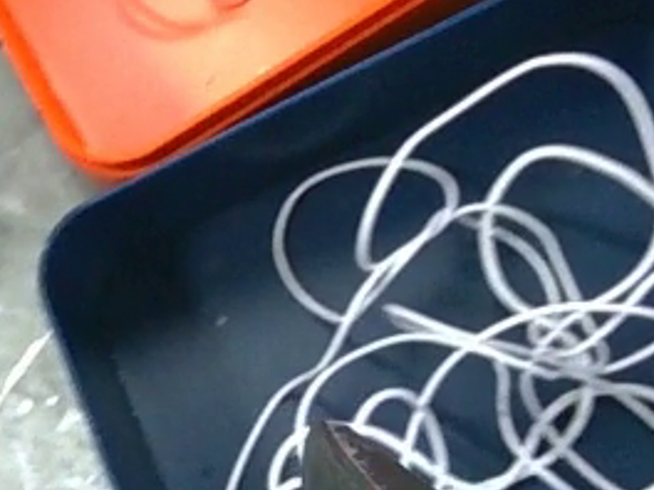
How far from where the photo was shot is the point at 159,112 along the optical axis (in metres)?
0.33

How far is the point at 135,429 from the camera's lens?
0.30 metres

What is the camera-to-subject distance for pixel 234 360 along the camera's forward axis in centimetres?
31.0

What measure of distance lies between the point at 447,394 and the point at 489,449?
0.059 feet

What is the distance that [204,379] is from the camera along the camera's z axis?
12.19 inches

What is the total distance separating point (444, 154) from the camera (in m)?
0.32

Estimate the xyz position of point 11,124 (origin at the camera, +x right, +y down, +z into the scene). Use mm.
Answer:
(-103, -39, 340)

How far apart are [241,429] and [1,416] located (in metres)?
0.08

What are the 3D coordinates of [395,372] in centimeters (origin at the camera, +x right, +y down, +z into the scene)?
(1.7, 3.5, 30.3)

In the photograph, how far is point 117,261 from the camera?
30.1cm

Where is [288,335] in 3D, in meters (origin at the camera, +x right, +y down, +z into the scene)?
(-0.012, 0.026, 0.310)

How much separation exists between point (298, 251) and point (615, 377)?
0.09 meters

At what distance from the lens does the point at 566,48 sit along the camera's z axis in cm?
31.6

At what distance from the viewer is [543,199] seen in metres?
0.31

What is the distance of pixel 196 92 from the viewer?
33.3 centimetres
